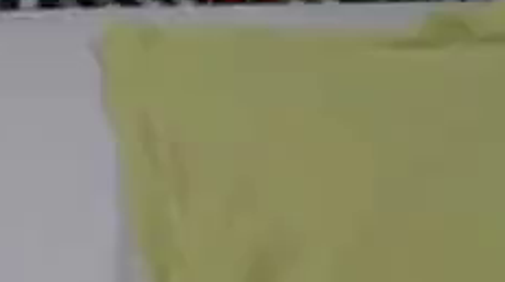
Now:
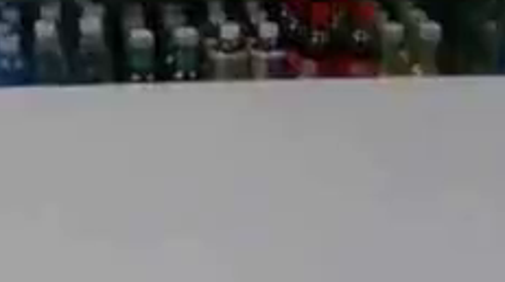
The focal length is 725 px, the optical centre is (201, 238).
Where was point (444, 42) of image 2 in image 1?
hidden
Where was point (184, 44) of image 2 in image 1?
hidden
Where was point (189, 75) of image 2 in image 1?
hidden
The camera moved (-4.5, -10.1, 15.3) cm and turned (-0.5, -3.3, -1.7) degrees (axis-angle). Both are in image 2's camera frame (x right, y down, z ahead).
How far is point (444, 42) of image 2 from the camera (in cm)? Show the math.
Match in image 1: hidden, so can't triangulate
Depth by eye ≈ 128.8 cm
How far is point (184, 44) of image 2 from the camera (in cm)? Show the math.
Match in image 1: hidden, so can't triangulate
Depth by eye ≈ 117.7 cm
